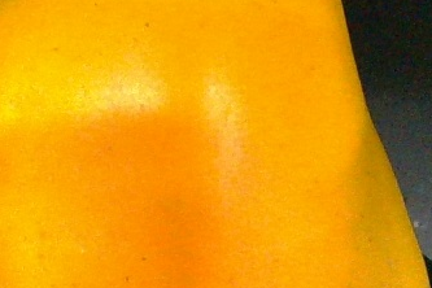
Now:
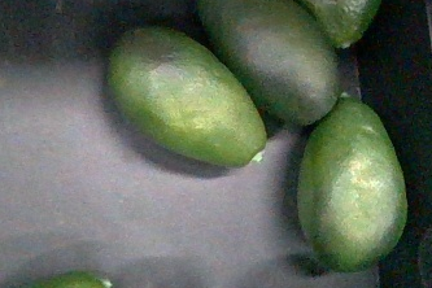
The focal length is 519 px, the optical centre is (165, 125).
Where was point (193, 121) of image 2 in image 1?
out of view
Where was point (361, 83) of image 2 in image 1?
out of view
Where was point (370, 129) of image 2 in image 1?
out of view
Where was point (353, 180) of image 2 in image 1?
out of view
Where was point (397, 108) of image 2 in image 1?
out of view
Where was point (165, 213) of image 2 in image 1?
out of view
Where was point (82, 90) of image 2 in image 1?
out of view
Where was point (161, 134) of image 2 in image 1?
out of view
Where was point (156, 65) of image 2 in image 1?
out of view
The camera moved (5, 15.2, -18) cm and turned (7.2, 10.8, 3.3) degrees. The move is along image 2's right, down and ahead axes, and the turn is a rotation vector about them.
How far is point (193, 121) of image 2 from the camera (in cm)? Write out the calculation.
Same point in image 1: out of view, so can't triangulate
Depth ≈ 25.7 cm
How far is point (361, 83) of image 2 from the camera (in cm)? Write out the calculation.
Same point in image 1: out of view, so can't triangulate
Depth ≈ 32.2 cm
